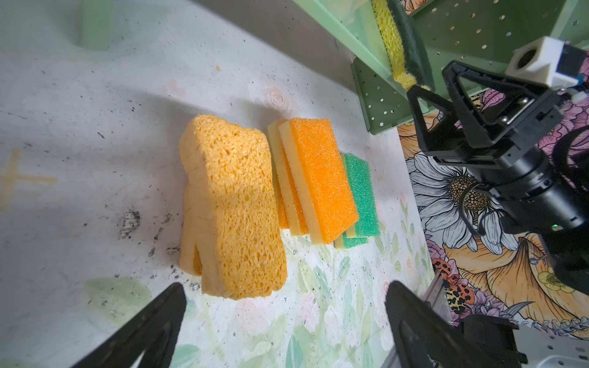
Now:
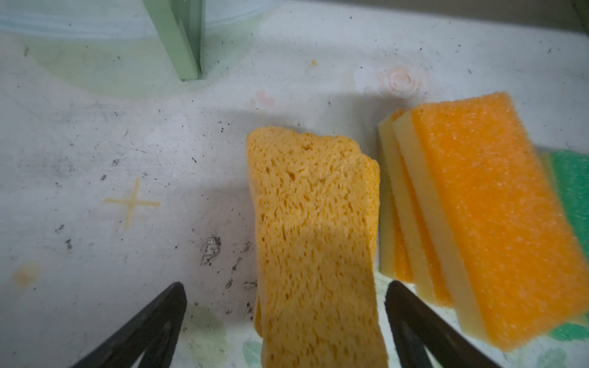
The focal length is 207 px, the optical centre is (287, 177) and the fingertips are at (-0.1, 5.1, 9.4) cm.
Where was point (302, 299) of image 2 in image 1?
[239, 229]
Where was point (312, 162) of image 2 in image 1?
[239, 144]
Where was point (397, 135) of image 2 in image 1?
[281, 134]
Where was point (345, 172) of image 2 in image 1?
[259, 152]
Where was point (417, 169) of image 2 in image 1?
[292, 155]
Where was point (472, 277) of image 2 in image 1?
[316, 211]
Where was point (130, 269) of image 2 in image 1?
[17, 253]
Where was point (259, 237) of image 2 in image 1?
[210, 191]
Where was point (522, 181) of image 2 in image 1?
[334, 165]
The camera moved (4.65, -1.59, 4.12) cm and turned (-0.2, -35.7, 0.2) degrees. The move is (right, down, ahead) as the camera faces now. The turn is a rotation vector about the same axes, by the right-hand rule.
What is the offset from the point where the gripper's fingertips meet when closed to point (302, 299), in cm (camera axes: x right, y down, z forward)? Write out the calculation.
Same point in image 1: (239, 229)
Lens distortion: small
Without the rotation = (239, 229) rotated by (0.2, 35.7, -0.2) degrees = (374, 231)
Parallax in x = 374 - 302 = 72 px
Pixels from centre = 374 - 287 = 87 px
Depth = (focal length * move right - pixels from centre * move ahead) / parallax = (207 * 4.65 - 87 * 4.12) / 72 = (962.55 - 358.44) / 72 = 604.11 / 72 = 8.4 cm
Right of the camera: about 0.6 cm
Down from the camera: about 4.6 cm
Offset = (right, down, depth) - fingertips = (0.6, 4.6, 8.4) - (-0.1, 5.1, 9.4) = (0.7, -0.5, -1.0) cm
Would the fingertips close on that exact spot? yes
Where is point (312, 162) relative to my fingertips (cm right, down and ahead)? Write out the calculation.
Same point in image 1: (239, 144)
Lens distortion: small
Without the rotation = (239, 144) rotated by (0.2, 35.7, -0.2) degrees = (373, 141)
Parallax in x = 373 - 312 = 61 px
Pixels from centre = 373 - 287 = 86 px
Depth = (focal length * move right - pixels from centre * move ahead) / parallax = (207 * 4.65 - 86 * 4.12) / 61 = (962.55 - 354.32) / 61 = 608.23 / 61 = 10.0 cm
Right of the camera = (x - centre x) * depth / focal length = (312 - 287) * 10.0 / 207 = 1.2 cm
Down from the camera = (y - centre y) * depth / focal length = (162 - 177) * 10.0 / 207 = -0.7 cm
Offset = (right, down, depth) - fingertips = (1.2, -0.7, 10.0) - (-0.1, 5.1, 9.4) = (1.3, -5.8, 0.6) cm
Would the fingertips close on that exact spot? no
